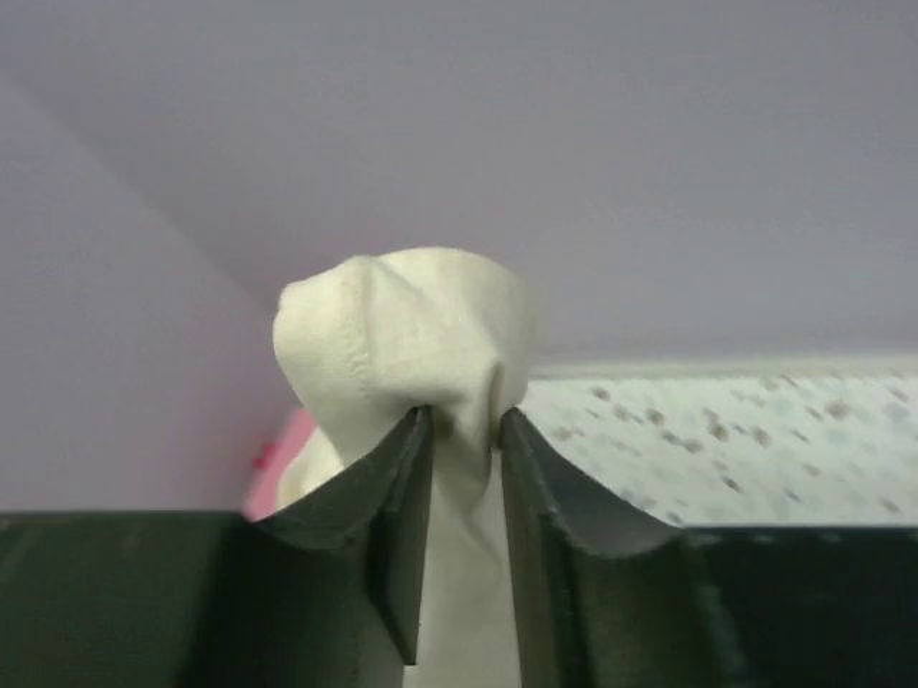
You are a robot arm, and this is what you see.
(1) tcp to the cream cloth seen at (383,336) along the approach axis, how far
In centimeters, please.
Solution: 0.8 centimeters
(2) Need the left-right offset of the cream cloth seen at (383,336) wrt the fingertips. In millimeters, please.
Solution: 20 millimeters to the left
